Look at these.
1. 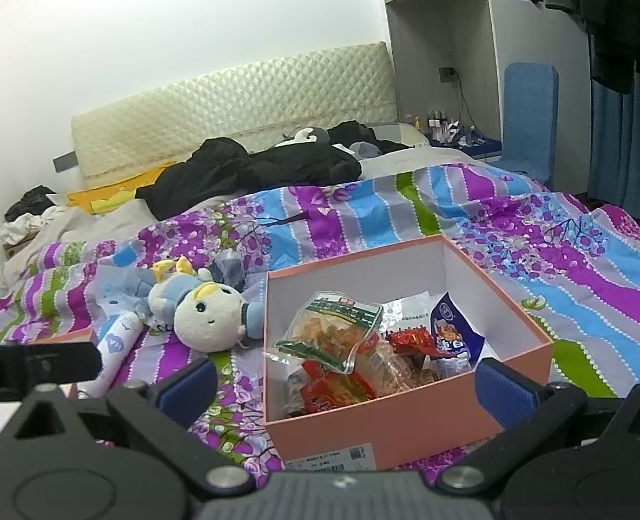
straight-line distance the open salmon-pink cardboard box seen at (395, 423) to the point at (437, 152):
116.3 cm
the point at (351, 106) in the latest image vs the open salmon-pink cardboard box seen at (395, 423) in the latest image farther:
The point at (351, 106) in the latest image
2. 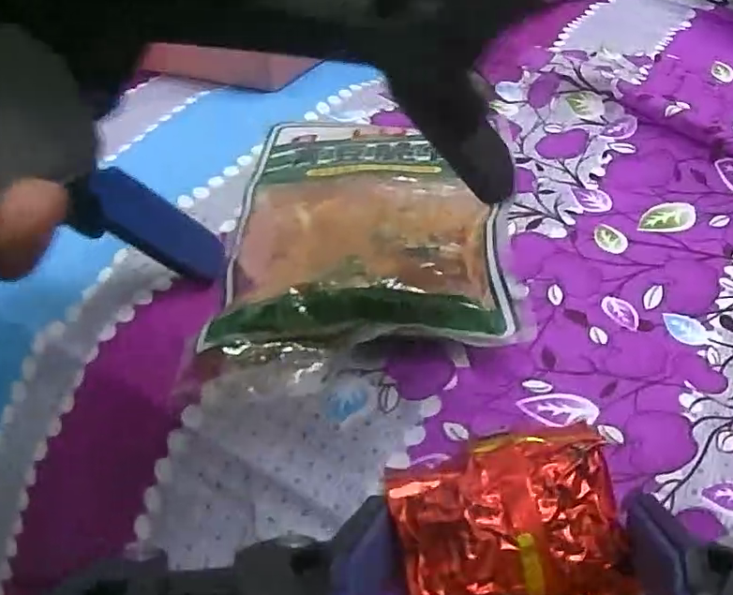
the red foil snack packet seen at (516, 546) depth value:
12.4 cm
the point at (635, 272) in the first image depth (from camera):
60.1 cm
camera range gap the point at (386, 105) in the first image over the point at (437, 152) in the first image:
79.9 cm
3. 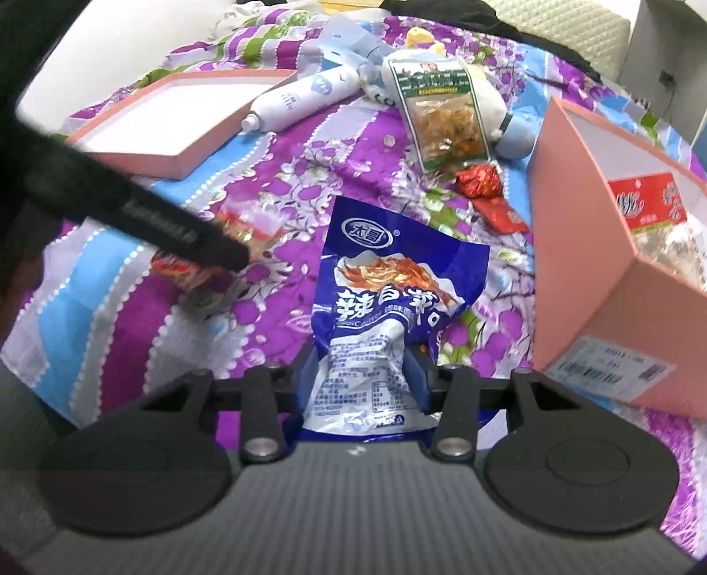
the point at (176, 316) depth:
20.6 cm
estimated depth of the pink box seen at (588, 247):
16.7 cm
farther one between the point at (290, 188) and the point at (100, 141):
The point at (100, 141)
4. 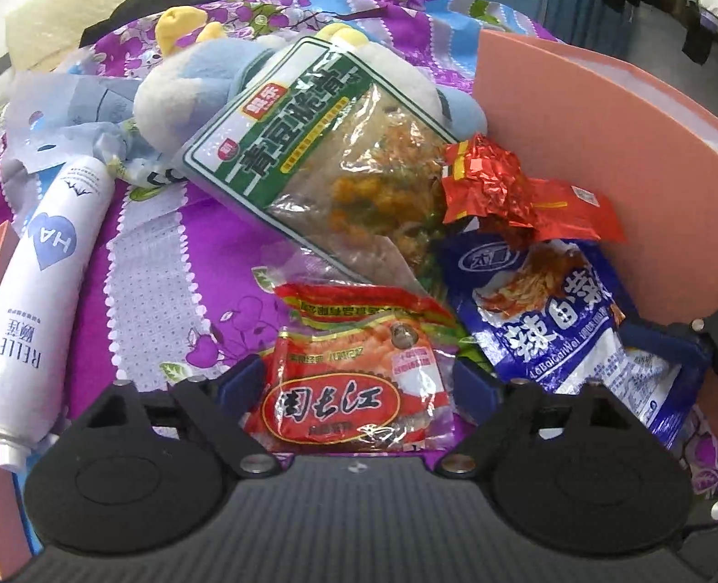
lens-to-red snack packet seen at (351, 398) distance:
13.2 cm
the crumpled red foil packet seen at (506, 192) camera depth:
14.2 cm
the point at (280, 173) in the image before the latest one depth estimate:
33.7 cm
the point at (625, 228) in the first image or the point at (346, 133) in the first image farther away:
The point at (346, 133) in the first image
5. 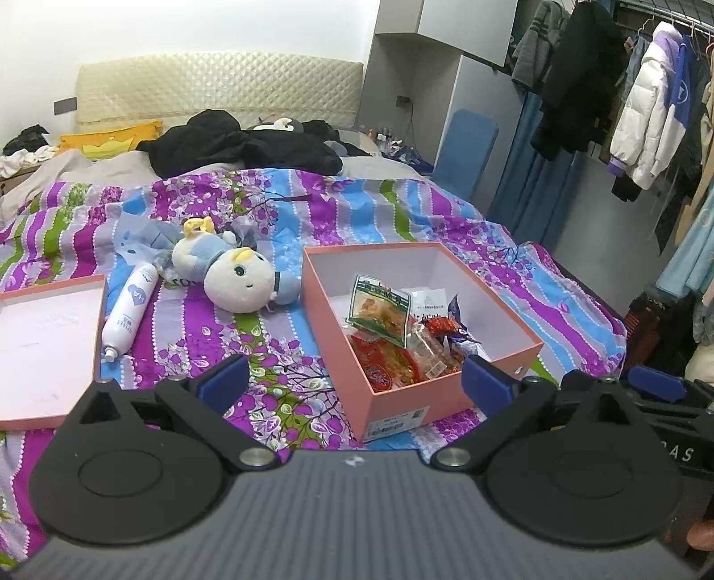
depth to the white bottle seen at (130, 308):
48.7 cm
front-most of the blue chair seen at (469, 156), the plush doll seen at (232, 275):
The plush doll
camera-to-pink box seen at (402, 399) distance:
38.3 cm
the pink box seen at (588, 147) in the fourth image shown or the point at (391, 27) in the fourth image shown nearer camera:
The pink box seen at (588, 147) in the fourth image shown
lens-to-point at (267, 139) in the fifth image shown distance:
116.3 cm
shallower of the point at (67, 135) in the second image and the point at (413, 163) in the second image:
The point at (67, 135) in the second image
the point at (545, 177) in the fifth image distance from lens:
210.2 cm
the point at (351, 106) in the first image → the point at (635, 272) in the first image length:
180.2 cm
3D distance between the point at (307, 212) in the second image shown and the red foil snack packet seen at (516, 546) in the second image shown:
15.4 cm
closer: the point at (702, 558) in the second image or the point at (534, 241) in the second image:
The point at (702, 558) in the second image
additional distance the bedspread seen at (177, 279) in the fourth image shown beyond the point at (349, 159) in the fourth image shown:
3.1 cm
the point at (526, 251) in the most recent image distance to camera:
95.2 cm
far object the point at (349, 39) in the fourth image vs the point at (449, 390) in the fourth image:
The point at (349, 39) in the fourth image
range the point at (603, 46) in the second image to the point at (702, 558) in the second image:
36.5 cm
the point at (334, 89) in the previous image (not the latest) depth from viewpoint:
15.1 cm
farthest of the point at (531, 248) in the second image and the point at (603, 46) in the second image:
The point at (603, 46) in the second image
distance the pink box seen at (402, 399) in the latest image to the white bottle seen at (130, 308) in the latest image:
47.4 cm
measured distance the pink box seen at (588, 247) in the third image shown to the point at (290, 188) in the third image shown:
27.4 cm
